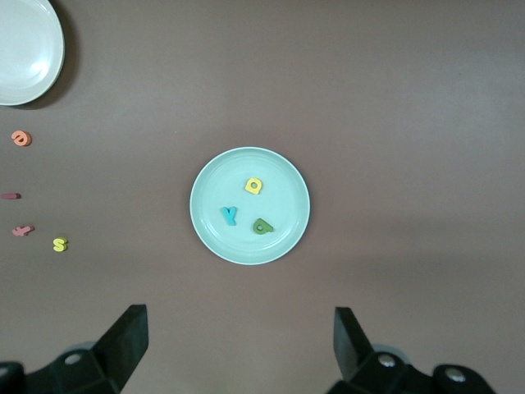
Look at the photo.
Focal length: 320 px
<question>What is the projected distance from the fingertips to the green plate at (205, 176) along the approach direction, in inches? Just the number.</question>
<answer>14.7</answer>
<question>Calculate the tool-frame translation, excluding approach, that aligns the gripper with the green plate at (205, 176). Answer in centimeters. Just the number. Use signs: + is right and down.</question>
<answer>(-8.4, -5.3)</answer>
